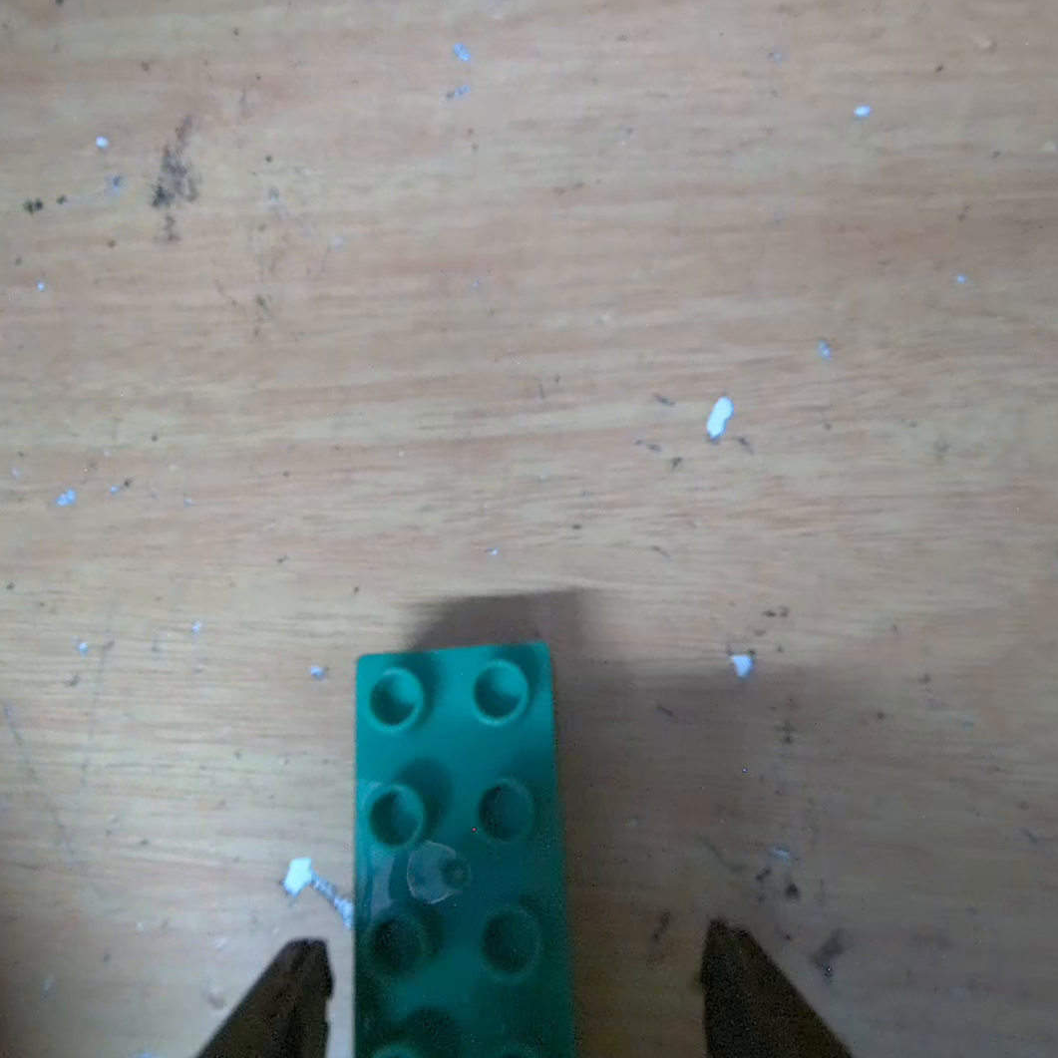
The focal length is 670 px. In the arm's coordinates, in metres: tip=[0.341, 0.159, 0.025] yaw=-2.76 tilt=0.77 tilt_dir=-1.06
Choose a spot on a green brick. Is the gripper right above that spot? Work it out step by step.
Green brick: at (463, 887)
Spot straight below the gripper: (501, 972)
Offset right in the image ≈ -0.004 m
Offset up in the image ≈ 0.012 m
Image right, in the arm's axes = (cos(yaw), sin(yaw)) = (cos(-2.76), sin(-2.76)) = (-0.928, -0.372)
Image up, in the arm's axes = (-sin(yaw), cos(yaw)) = (0.372, -0.928)
Move = offset right × image right + offset up × image up = -0.004 × (-0.928, -0.372) + 0.012 × (0.372, -0.928) = (0.008, -0.010) m
Target = tip + move = (0.341, 0.159) + (0.008, -0.010) = (0.349, 0.149) m
Distance to move = √(0.008² + (-0.010)²) = 0.013 m
Lined up (within 0.02 m)? 0.013 < 0.02, so yes
